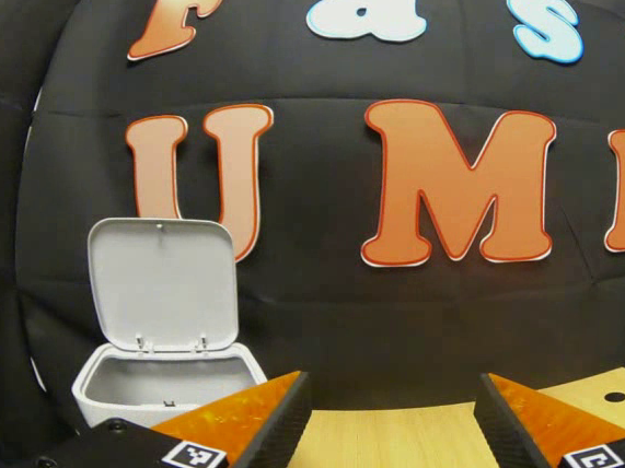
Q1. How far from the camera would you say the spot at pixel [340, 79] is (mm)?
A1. 597

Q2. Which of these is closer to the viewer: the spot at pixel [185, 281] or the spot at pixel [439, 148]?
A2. spot at pixel [185, 281]

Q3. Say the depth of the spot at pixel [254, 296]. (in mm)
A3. 648

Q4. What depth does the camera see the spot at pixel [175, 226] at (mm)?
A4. 455

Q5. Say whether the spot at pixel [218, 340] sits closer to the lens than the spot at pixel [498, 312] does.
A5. yes

